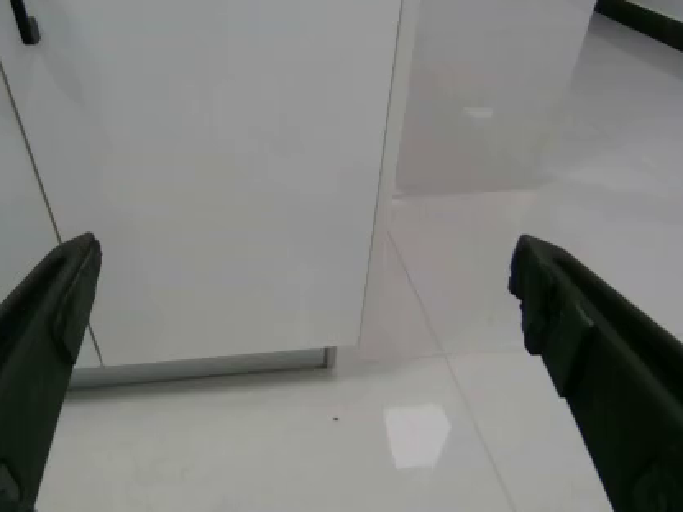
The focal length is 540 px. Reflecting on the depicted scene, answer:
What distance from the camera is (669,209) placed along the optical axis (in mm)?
1334

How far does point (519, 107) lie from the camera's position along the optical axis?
4.191ft

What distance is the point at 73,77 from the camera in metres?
0.493

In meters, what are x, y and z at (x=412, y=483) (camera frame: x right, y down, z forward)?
(0.095, 0.314, 0.751)

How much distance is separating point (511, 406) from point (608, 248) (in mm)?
522

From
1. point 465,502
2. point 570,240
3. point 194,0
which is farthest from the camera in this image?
point 570,240

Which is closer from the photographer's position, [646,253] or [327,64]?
[327,64]

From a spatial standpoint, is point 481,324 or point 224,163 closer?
point 224,163

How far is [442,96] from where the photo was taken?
1.218m

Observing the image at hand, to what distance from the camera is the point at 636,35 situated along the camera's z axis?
85.90 inches

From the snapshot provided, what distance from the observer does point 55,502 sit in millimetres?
690

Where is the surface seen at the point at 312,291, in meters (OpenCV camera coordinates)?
(-0.042, 0.048, 0.724)

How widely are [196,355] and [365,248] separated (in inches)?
11.83

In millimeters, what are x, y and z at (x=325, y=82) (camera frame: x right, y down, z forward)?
(-18, -174, 544)

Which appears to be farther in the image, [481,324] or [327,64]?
[481,324]

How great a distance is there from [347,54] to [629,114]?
1.431m

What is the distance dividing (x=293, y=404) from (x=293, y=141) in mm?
442

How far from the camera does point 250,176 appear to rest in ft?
1.953

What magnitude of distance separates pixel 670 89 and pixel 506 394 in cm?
140.7

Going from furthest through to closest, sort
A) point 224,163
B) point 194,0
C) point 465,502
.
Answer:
point 465,502
point 224,163
point 194,0

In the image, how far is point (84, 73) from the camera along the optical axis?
1.615ft

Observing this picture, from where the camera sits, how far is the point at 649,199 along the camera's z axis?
1.358 metres

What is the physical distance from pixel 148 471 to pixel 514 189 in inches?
40.87
